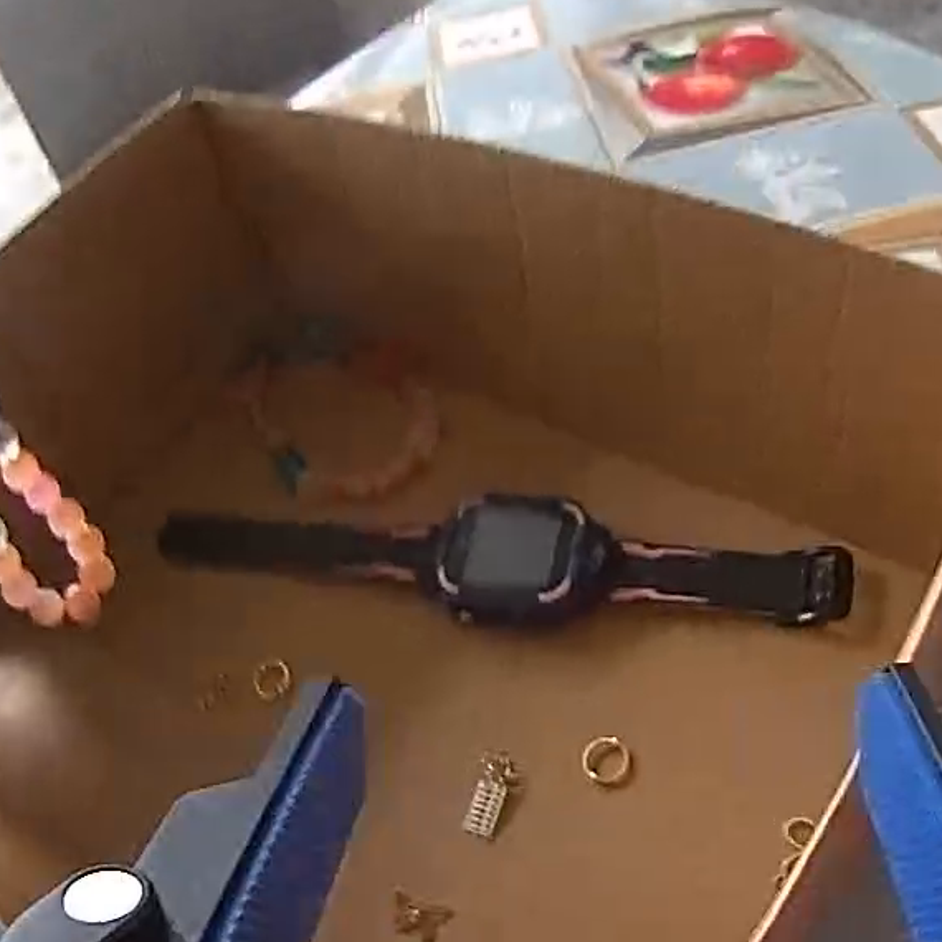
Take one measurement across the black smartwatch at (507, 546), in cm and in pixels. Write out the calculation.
Real size ~ 4.1 cm
Opposite edges: (504, 631), (510, 495)
Size in pixels = sqrt((510 - 504)**2 + (631 - 495)**2) = 136 px
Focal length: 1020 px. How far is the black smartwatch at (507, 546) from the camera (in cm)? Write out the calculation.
Depth = focal length * real size / size in pixels = 1020 * 4.1 / 136 = 30.8 cm
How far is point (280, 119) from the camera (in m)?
0.294
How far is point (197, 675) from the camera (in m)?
0.285
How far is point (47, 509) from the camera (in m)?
0.241
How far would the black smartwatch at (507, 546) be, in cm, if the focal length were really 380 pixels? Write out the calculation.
Depth = focal length * real size / size in pixels = 380 * 4.1 / 136 = 11.5 cm
